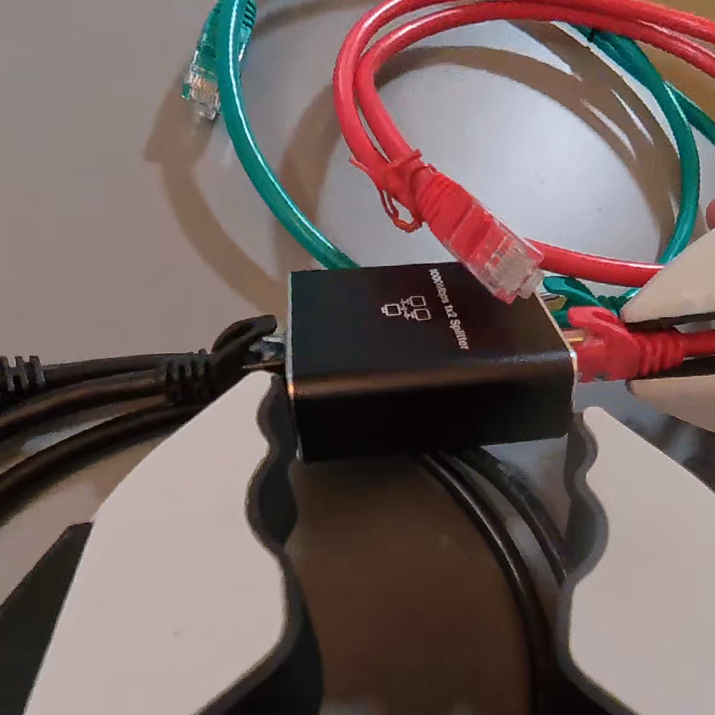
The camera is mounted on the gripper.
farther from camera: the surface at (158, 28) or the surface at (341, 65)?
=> I think the surface at (158, 28).
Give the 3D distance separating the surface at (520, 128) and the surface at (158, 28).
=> Somewhere around 4.6 in.
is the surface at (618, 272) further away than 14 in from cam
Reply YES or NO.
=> NO
